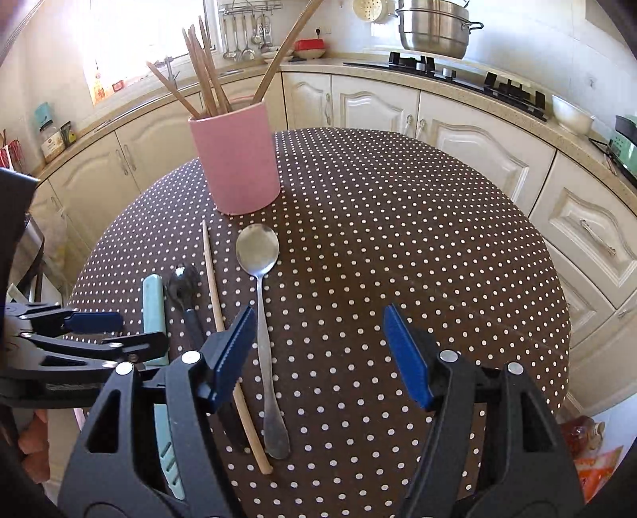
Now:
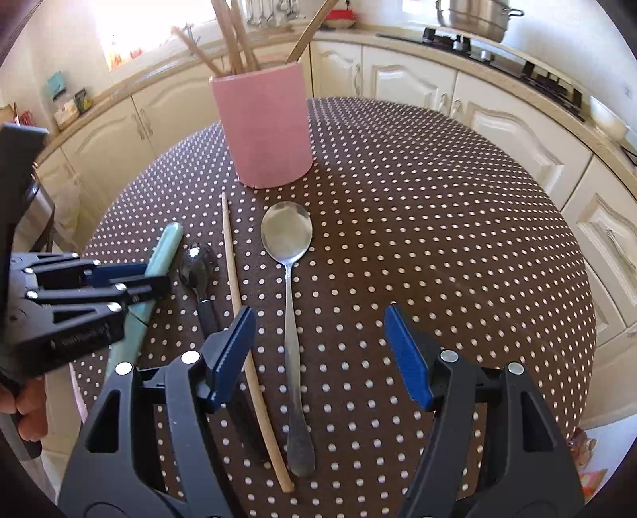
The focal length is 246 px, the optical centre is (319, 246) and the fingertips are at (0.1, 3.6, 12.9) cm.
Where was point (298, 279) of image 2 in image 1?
[268, 287]
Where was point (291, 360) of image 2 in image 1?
[264, 354]
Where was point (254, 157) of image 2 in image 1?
[229, 188]
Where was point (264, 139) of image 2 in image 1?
[237, 173]
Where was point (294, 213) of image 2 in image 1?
[262, 232]
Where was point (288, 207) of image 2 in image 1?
[256, 228]
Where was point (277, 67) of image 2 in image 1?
[245, 108]
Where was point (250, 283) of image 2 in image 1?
[228, 293]
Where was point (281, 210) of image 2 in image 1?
[251, 231]
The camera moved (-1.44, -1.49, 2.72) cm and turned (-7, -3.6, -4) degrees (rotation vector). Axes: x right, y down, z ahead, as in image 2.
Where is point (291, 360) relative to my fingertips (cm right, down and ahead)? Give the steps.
Match in image 1: (264, 354)
Lens distortion: small
With the camera's turn undone = (264, 354) rotated by (7, 3.6, 4) degrees = (276, 315)
Shift in y = 315 - 360 = -45 px
Pixels from centre = 315 - 246 = 69 px
Depth = (focal length * move down - pixels from centre * move ahead) / shift = (246 * (-1.49) - 69 * 2.72) / (-45) = (-366.54 - 187.68) / (-45) = -554.22 / (-45) = 12.3 cm
Right of the camera: about -1.5 cm
Down from the camera: about 6.2 cm
From the fingertips = (right, down, depth) - fingertips = (-1.5, 6.2, 12.3) - (0.1, 3.6, 12.9) = (-1.6, 2.6, -0.6) cm
If I closed now, would that point be between the fingertips? no
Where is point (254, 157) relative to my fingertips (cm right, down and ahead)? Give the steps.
Match in image 1: (229, 188)
Lens distortion: small
With the camera's turn undone = (229, 188) rotated by (7, 3.6, 4) degrees = (248, 151)
Shift in x = 248 - 254 = -6 px, too small to triangulate
Depth by eye: about 19.3 cm
Right of the camera: about -5.5 cm
Down from the camera: about -7.5 cm
From the fingertips = (right, down, depth) - fingertips = (-5.5, -7.5, 19.3) - (0.1, 3.6, 12.9) = (-5.6, -11.1, 6.4) cm
If I closed now, would that point be between the fingertips? no
